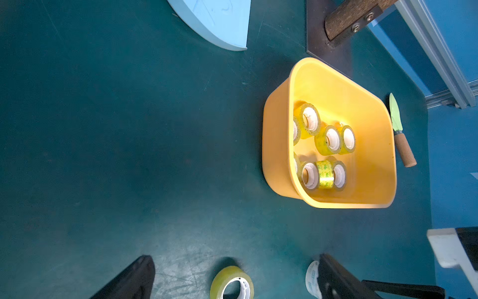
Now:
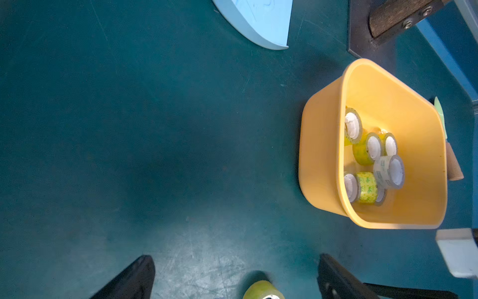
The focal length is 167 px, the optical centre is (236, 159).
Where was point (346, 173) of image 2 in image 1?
[306, 163]
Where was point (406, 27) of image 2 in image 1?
[355, 30]
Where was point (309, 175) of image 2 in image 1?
[269, 164]
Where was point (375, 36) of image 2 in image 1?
[330, 38]
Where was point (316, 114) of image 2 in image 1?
[273, 108]
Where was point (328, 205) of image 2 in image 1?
[289, 192]
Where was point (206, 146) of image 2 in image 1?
[169, 141]
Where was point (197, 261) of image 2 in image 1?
[163, 250]
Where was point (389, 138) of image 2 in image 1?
[347, 130]
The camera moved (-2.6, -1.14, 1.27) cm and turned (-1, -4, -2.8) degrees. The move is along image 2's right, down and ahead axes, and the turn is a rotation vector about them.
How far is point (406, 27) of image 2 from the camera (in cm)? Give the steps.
Match in image 1: (355, 30)
Lens distortion: small, but non-square pixels can throw off triangulation
Depth: about 25.8 cm
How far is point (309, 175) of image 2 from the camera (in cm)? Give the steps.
Match in image 1: (269, 164)
Lens distortion: small
With the camera's turn undone = (269, 164) rotated by (1, 4, 2.8) degrees = (281, 163)
Parallax in x = 281 - 309 = -28 px
Pixels from centre = 281 - 236 = 45 px
Depth = (focal length * move right - pixels from centre * move ahead) / parallax = (167 * (-2.6) - 45 * 1.27) / (-28) = (-434.2 - 57.15) / (-28) = -491.35 / (-28) = 17.5 cm
